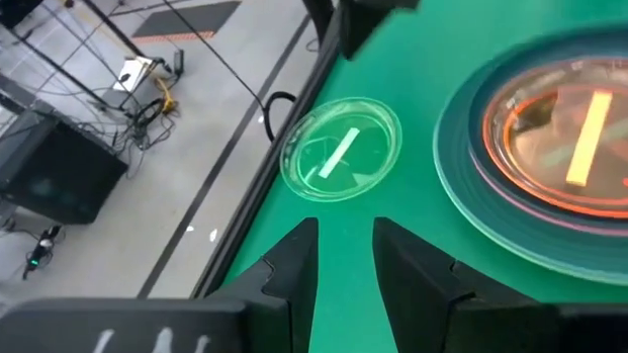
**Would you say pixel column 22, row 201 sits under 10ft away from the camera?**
yep

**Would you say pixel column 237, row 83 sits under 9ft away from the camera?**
yep

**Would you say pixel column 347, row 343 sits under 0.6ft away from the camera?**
nope

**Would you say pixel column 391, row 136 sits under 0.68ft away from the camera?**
nope

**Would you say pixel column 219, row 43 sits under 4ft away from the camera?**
nope

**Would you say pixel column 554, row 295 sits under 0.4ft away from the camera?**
nope

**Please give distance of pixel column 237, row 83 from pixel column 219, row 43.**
~2.0ft

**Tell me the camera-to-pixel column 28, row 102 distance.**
~7.4ft

